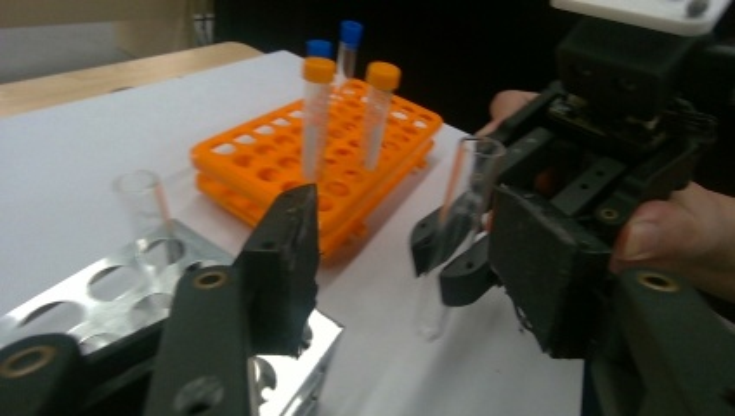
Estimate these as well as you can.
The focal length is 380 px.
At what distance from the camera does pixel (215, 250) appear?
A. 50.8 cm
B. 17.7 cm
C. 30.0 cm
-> B
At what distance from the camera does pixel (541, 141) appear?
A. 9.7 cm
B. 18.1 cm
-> B
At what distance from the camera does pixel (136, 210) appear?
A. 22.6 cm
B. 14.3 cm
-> B
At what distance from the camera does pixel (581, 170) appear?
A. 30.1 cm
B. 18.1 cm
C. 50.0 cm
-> B
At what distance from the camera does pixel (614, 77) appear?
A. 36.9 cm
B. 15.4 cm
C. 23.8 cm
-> B
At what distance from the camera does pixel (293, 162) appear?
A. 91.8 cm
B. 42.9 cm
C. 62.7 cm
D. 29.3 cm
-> D
